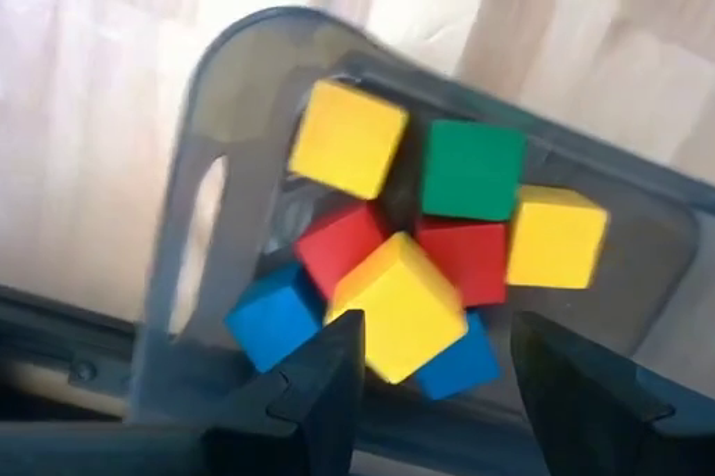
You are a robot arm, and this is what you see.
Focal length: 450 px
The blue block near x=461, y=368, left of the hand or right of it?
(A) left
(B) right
B
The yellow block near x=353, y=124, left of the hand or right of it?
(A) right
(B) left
B
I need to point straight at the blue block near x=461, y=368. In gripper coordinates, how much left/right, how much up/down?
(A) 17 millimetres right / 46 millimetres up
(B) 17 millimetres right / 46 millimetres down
B
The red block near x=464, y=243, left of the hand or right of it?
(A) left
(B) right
B
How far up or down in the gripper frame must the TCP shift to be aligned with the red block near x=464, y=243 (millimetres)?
7 millimetres up
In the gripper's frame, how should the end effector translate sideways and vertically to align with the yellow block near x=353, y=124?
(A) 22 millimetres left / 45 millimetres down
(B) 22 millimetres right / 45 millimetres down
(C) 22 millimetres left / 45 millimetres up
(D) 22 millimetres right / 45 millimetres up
C
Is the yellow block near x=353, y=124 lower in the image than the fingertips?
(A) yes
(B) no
B
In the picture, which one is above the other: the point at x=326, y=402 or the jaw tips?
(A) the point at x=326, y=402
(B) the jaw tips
B
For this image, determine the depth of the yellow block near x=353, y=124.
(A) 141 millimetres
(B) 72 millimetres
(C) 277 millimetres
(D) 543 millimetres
A
